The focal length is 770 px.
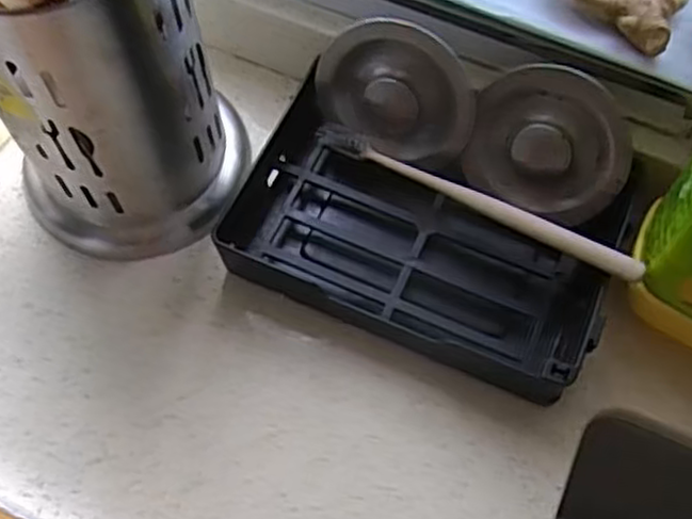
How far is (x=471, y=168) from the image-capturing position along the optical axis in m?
0.407

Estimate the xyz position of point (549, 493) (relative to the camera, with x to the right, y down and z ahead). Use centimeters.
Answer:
(9.6, 11.0, 35.6)

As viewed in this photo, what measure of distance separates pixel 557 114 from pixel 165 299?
0.219 meters

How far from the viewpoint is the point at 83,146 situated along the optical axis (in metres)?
0.335

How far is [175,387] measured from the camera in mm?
378

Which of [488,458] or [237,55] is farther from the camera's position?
[237,55]

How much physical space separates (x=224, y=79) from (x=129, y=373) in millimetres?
180

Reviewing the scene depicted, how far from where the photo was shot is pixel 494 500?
354 millimetres

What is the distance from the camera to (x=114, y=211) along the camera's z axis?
39.0 centimetres

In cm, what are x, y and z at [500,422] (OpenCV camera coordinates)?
(7.6, 8.0, 37.1)

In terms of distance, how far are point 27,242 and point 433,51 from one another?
0.234 m

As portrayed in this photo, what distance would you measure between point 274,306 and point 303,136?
0.096 meters

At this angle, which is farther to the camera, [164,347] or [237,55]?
[237,55]

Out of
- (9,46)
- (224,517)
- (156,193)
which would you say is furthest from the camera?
(156,193)

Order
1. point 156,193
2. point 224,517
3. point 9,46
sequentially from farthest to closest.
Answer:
1. point 156,193
2. point 224,517
3. point 9,46

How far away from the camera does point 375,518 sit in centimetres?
35.1

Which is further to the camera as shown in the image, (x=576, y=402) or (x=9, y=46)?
(x=576, y=402)

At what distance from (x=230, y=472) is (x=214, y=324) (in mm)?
75

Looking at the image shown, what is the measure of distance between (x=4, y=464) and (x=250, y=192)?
0.176m

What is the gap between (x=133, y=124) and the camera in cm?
34.6

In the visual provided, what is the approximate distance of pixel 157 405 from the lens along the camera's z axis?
37.4 centimetres

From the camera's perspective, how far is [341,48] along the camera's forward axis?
0.390 meters

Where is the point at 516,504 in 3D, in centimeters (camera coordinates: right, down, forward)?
(8.0, 11.4, 35.4)
